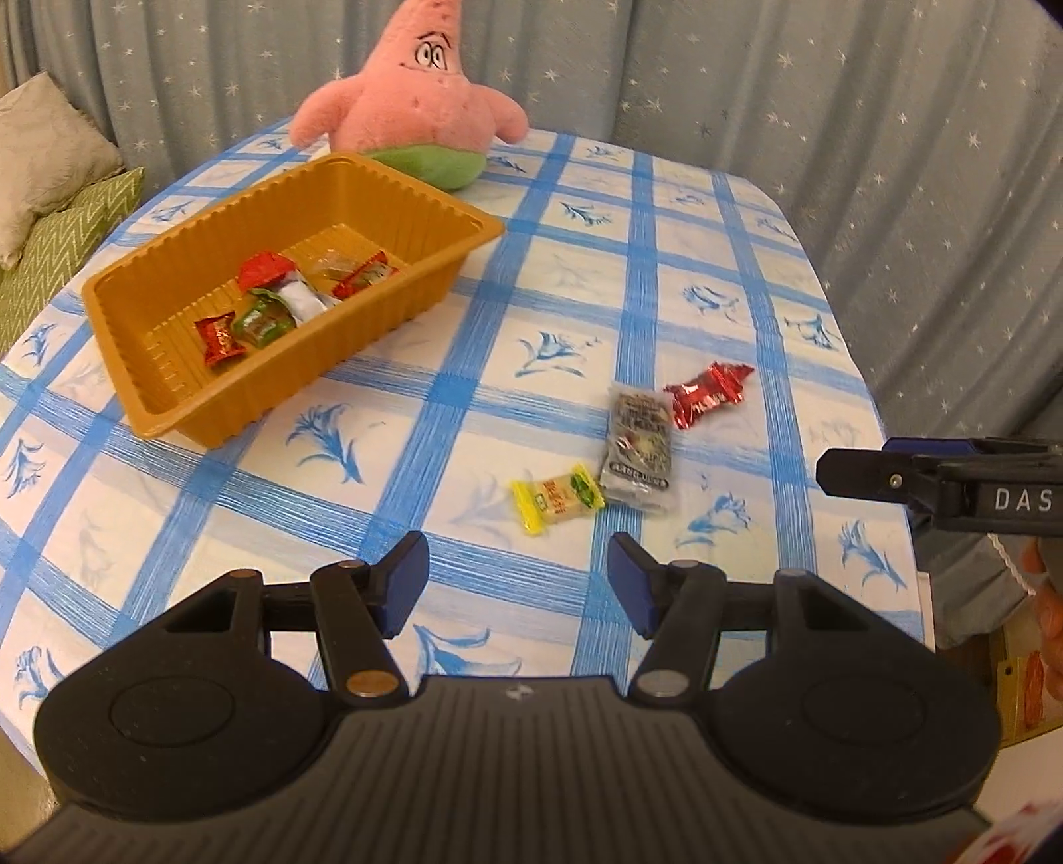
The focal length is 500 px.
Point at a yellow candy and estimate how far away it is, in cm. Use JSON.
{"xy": [557, 499], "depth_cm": 26.1}
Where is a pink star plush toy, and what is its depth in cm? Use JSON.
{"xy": [416, 100], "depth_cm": 37.8}
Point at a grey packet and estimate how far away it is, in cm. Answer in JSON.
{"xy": [640, 447], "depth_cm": 27.7}
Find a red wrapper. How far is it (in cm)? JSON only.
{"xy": [708, 394], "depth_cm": 32.1}
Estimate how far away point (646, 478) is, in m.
0.263
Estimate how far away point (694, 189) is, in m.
0.584
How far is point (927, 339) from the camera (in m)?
0.811
